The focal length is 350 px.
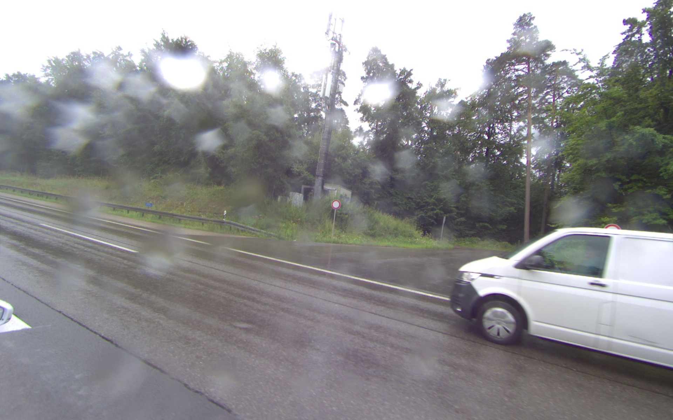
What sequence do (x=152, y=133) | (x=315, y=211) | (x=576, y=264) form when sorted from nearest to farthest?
(x=576, y=264), (x=315, y=211), (x=152, y=133)

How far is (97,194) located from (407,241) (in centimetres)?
2793

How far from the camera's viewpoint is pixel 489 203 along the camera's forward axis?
48.2 metres

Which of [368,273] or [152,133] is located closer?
[368,273]

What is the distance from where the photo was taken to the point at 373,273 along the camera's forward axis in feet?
37.1

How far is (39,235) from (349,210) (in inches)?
753

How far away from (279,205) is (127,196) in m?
14.3

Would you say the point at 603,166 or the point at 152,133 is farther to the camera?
the point at 152,133

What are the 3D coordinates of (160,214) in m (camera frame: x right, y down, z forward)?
(-11.82, -0.29, 23.07)

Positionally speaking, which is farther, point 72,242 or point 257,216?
point 257,216

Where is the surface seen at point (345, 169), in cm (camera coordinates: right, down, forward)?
(85, -545, 3889)

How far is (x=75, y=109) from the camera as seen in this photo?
48.5 metres

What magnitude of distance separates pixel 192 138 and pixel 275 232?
660 inches

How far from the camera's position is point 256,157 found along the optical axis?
2313cm

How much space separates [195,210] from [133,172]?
58.8 ft

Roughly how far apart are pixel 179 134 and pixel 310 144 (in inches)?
607

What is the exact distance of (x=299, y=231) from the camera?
21.2 meters

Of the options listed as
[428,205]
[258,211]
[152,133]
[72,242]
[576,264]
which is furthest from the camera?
[428,205]

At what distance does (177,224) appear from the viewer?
859 inches

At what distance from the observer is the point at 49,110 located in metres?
53.7

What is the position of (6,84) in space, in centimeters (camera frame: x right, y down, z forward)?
(-5487, -2154, 5715)

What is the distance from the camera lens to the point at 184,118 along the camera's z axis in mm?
31650

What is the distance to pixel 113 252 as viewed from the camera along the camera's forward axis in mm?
8534
